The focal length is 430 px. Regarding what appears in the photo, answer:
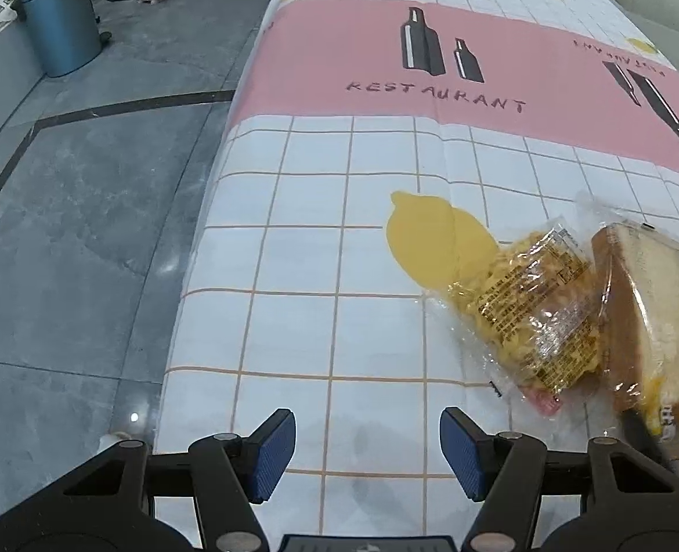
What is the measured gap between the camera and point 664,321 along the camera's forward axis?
0.19 meters

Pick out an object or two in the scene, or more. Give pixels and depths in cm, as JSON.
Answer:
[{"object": "blue bin", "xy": [60, 20], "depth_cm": 106.6}, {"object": "tablecloth", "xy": [423, 171], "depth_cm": 29.6}, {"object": "sandwich", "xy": [661, 322], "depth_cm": 18.7}, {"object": "snack bag", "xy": [533, 310], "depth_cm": 20.6}]

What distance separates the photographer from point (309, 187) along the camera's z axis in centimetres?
29.1

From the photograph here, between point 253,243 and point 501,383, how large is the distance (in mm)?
166

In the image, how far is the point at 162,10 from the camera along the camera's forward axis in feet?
4.80

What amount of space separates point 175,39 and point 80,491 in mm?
1576

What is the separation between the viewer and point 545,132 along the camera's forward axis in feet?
1.10

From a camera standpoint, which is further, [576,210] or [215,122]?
[215,122]

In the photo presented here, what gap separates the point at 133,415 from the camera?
605 mm

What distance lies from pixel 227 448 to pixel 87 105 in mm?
1349

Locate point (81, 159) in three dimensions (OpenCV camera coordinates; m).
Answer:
(-0.655, -0.307, 0.935)

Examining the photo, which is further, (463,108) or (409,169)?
(463,108)

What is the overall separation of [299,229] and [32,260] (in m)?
0.81

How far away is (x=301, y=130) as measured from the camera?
0.33 meters

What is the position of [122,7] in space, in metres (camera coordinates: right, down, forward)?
(-1.025, -1.276, 1.558)

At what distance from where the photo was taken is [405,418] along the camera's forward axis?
0.20 metres

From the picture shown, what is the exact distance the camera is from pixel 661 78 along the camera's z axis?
442mm

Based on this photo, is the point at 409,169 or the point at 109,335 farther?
the point at 109,335
